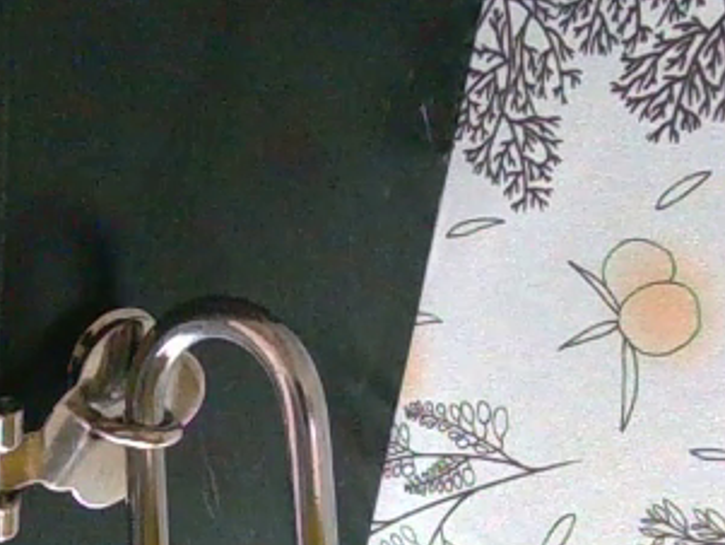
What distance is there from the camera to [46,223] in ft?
0.284

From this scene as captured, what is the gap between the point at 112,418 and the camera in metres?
0.095

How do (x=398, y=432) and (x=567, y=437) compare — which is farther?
(x=398, y=432)

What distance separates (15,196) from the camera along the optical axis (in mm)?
83

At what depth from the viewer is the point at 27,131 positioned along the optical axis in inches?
3.21

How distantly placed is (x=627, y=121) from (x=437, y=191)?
30mm

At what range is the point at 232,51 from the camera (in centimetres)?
9.8

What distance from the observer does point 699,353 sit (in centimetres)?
11.6

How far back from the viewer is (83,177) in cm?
8.8

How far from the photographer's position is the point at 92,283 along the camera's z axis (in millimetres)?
93

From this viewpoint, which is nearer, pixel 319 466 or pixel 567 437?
pixel 319 466

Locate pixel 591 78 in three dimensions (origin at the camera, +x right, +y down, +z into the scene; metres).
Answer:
(0.029, -0.024, 0.119)

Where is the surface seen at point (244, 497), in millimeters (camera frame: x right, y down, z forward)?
(-16, 30, 127)

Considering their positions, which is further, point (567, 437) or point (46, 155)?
point (567, 437)

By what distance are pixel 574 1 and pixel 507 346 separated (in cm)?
4.8

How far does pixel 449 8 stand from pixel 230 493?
70 mm

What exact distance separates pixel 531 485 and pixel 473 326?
0.024m

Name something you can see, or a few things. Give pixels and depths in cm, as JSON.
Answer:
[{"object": "blue painted-print box", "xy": [160, 3], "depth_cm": 8.8}]
